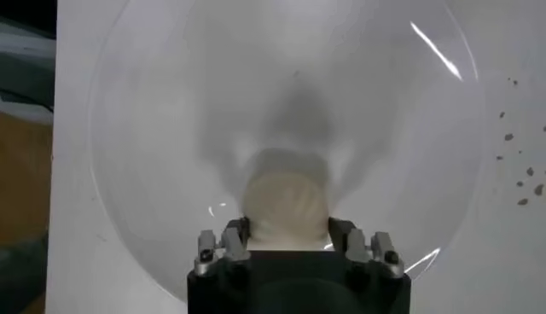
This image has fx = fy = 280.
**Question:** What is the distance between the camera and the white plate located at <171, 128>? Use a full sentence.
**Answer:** The white plate located at <171, 128> is at a depth of 22.5 centimetres.

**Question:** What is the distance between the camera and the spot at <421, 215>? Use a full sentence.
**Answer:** The spot at <421, 215> is at a depth of 24.3 centimetres.

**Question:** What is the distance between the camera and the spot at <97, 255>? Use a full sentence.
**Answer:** The spot at <97, 255> is at a depth of 24.1 centimetres.

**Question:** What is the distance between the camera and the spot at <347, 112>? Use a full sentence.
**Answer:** The spot at <347, 112> is at a depth of 24.0 centimetres.

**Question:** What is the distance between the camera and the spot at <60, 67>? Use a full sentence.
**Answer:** The spot at <60, 67> is at a depth of 22.6 centimetres.

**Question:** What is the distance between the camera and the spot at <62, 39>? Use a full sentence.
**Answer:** The spot at <62, 39> is at a depth of 22.5 centimetres.

